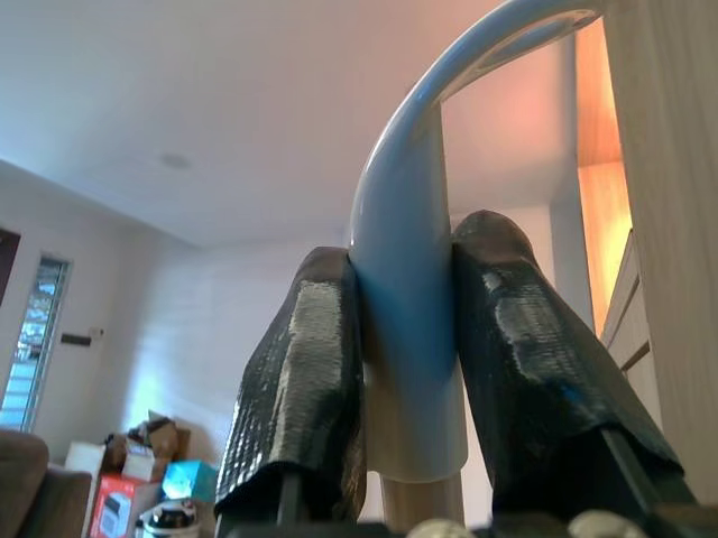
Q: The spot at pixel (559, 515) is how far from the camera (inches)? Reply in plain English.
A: 3.7 inches from the camera.
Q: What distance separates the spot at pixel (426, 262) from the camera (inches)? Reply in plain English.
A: Around 3.3 inches.
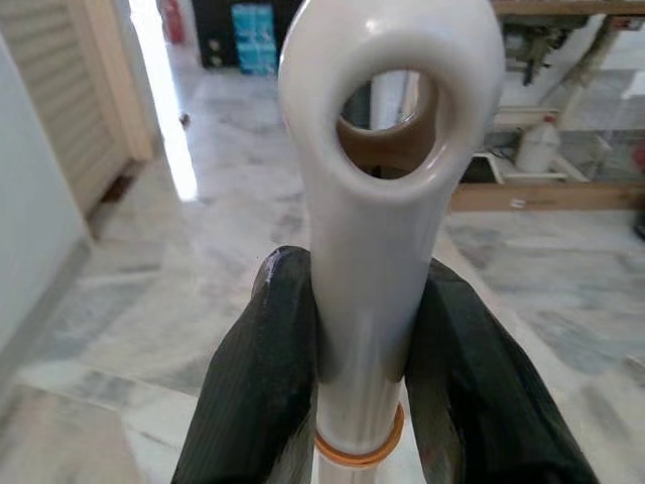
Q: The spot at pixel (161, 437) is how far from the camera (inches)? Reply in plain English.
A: 34.7 inches from the camera.
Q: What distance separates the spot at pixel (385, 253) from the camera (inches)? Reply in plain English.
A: Around 2.5 inches.
